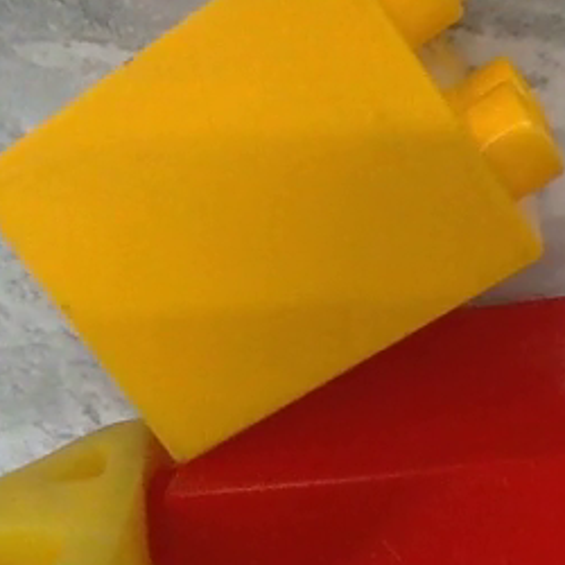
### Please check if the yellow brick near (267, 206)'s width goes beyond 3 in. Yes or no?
No.

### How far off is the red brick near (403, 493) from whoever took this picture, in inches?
Around 2.9 in.

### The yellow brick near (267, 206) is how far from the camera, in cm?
The yellow brick near (267, 206) sits about 7.0 cm away.

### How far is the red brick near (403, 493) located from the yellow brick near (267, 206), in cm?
The distance is about 2.6 cm.

